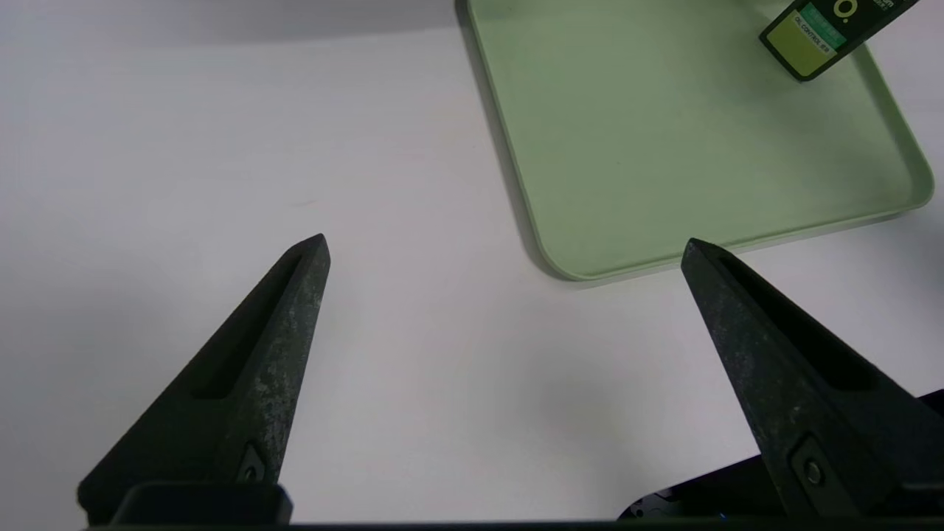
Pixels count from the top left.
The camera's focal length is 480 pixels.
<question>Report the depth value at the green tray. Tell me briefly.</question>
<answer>379 mm from the camera.</answer>
